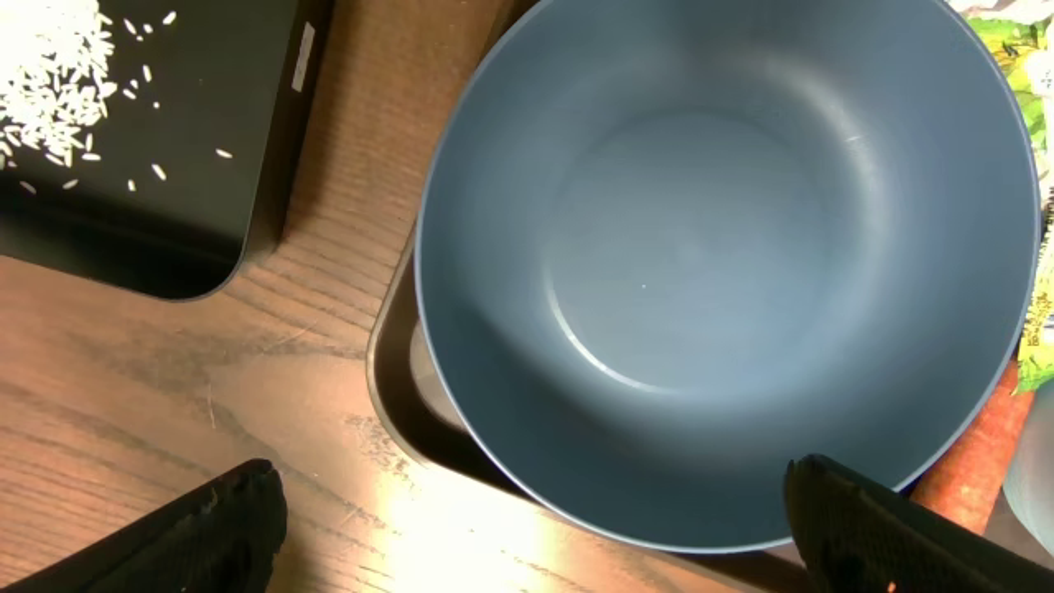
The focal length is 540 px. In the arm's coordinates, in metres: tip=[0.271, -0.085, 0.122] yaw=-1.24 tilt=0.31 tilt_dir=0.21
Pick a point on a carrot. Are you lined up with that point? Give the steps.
Carrot: pixel (960, 485)
Where the gripper would land: (517, 339)
Gap right in the image ≈ 0.181 m
Gap up in the image ≈ -0.058 m
Image right, in the arm's axes = (cos(yaw), sin(yaw)) = (cos(-1.24), sin(-1.24)) = (0.325, -0.946)
Image up, in the arm's axes = (-sin(yaw), cos(yaw)) = (0.946, 0.325)
Move = gap right * image right + gap up * image up = 0.181 * (0.325, -0.946) + (-0.058) * (0.946, 0.325) = (0.004, -0.190) m
New position = tip + move = (0.271, -0.085) + (0.004, -0.190) = (0.275, -0.275) m
Length of the move = sqrt(0.004^2 + (-0.190)^2) = 0.190 m
Lined up (within 0.02 m)? 0.190 >= 0.02, so no
